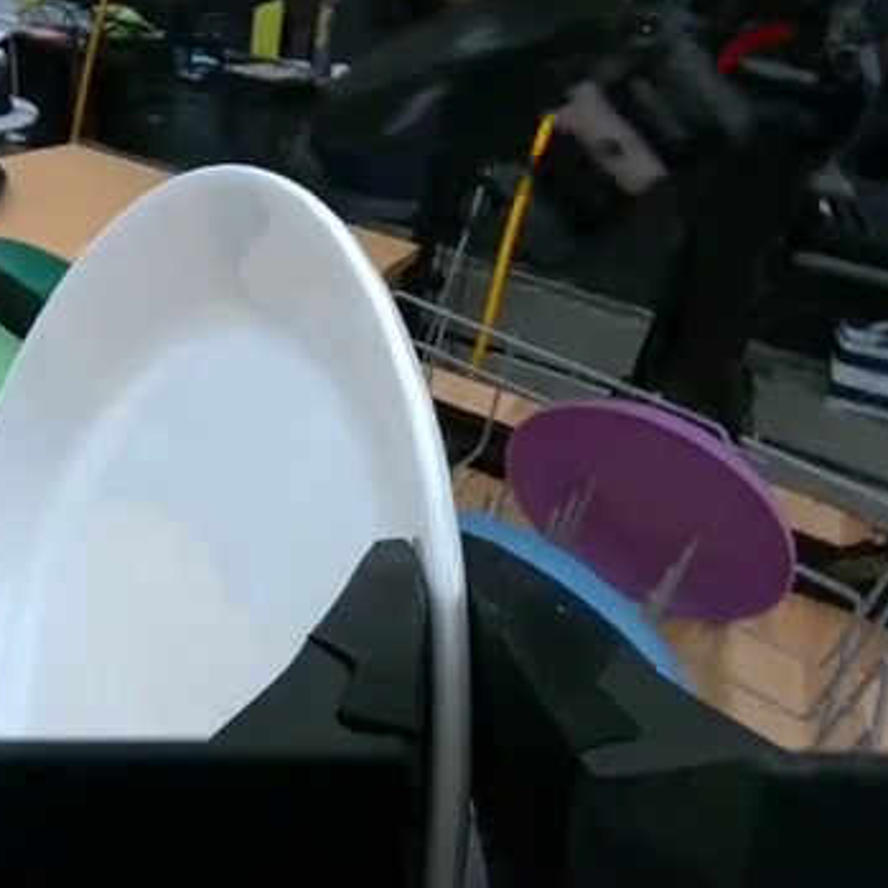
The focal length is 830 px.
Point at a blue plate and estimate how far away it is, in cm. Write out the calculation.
Position in the image: (599, 594)
Edge pixels: (477, 514), (675, 657)
Apparent size = sqrt((675 - 477)^2 + (657 - 514)^2) = 244 px
Physical size: about 9.4 cm
Distance from the camera = focal length * physical size / apparent size = 830 * 9.4 / 244 = 32.0 cm
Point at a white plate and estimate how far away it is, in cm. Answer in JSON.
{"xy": [209, 451], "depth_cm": 18.5}
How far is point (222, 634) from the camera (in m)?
0.166
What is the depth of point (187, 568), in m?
0.181
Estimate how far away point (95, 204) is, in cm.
130.4
